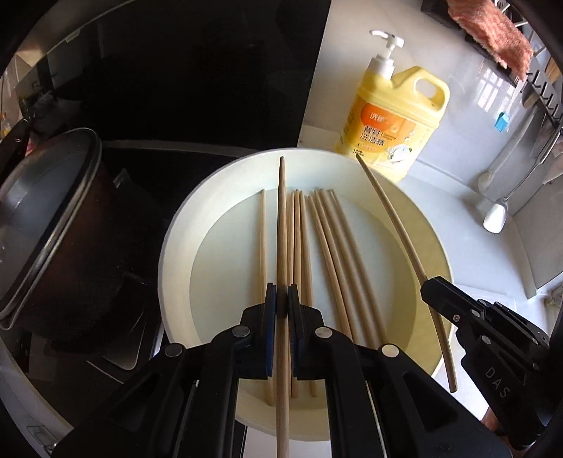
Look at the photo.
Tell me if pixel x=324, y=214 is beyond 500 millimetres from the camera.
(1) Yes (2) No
2
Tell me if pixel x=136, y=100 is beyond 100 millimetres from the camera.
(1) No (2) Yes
2
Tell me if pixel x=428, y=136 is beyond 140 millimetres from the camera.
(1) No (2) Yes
2
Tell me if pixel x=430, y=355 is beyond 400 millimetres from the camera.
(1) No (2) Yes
1
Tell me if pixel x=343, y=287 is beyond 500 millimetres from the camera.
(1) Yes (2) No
2
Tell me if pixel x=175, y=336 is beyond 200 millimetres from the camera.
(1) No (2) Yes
1
